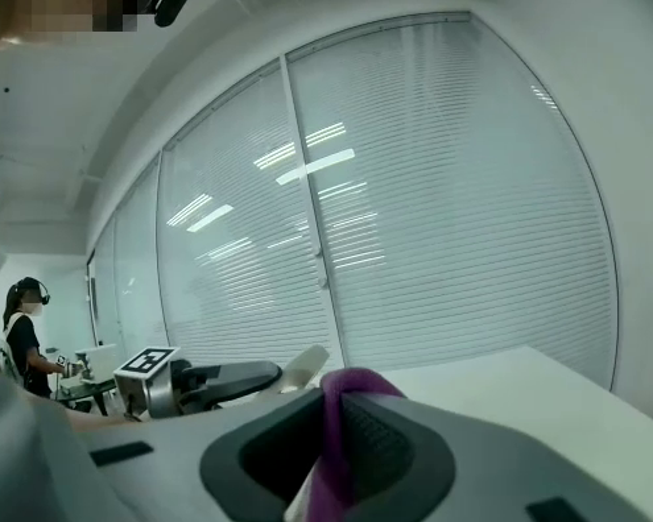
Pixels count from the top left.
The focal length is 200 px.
Would you say the spot at (x=409, y=290) lies more than 100 cm from where the camera is? No.
Say which is nearer to the lens: the spot at (x=236, y=240) or the spot at (x=455, y=248). Answer in a sentence. Of the spot at (x=236, y=240) and the spot at (x=455, y=248), the camera is closer to the spot at (x=455, y=248).
Relative to the spot at (x=376, y=215), how far back does the spot at (x=276, y=257) sit, in cm? Answer in a sentence. The depth of the spot at (x=276, y=257) exceeds that of the spot at (x=376, y=215) by 10.8 cm.
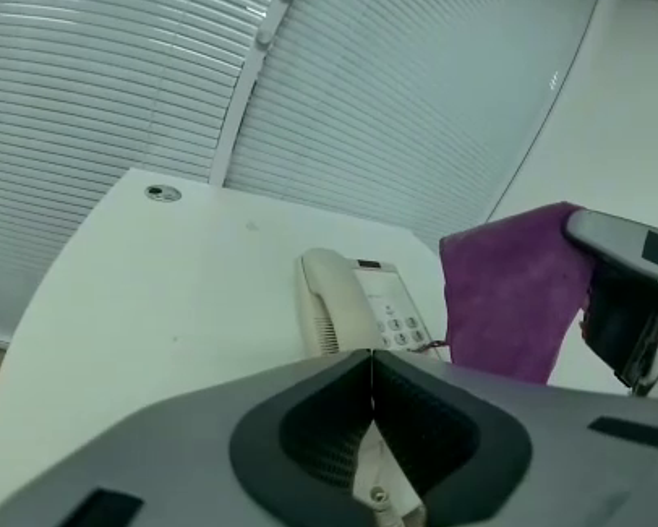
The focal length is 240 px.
Would you say the spot at (x=196, y=148) lies more than 30 cm from where the camera is? Yes.
Say which is nearer to the lens: the spot at (x=183, y=258) or the telephone at (x=358, y=300). Answer in a sentence. Of the spot at (x=183, y=258) and the telephone at (x=358, y=300), the camera is closer to the telephone at (x=358, y=300).
Relative to the cloth at (x=511, y=294), how far back does the spot at (x=454, y=227) sit, in cm? Answer in a sentence. The depth of the spot at (x=454, y=227) exceeds that of the cloth at (x=511, y=294) by 79.1 cm.
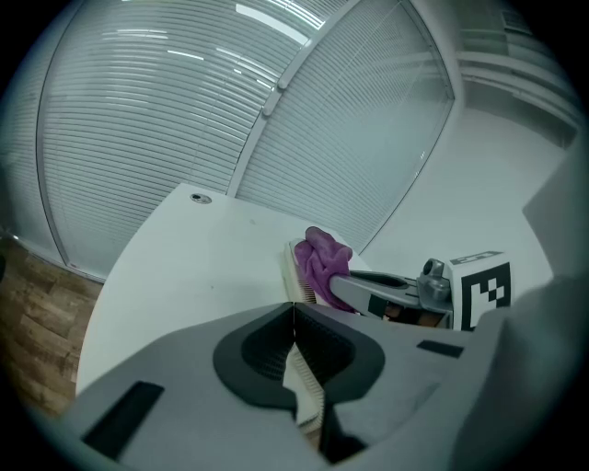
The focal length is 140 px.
Would you say the spot at (x=392, y=190) lies more than 40 cm from where the camera is? Yes.
Say which is nearer to the lens: the spot at (x=260, y=199) or the cloth at (x=322, y=258). Answer in a sentence. Of the spot at (x=260, y=199) and the cloth at (x=322, y=258), the camera is closer to the cloth at (x=322, y=258).
Relative to the spot at (x=396, y=173), how far back does the spot at (x=378, y=255) sit, in cm? Answer in a sentence. The depth of the spot at (x=378, y=255) exceeds that of the spot at (x=396, y=173) by 28.3 cm.
